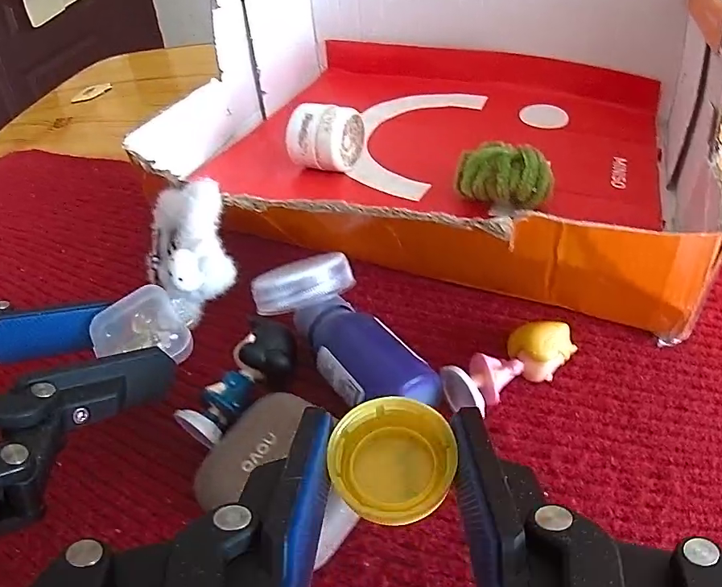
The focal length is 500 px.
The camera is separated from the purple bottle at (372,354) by 15.3 cm.
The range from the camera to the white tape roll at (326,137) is 24.5 cm.
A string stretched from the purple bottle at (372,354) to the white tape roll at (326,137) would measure 13.6 cm.
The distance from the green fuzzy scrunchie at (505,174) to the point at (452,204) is 3.3 cm.
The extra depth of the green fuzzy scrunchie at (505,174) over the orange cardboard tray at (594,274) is 5.6 cm.
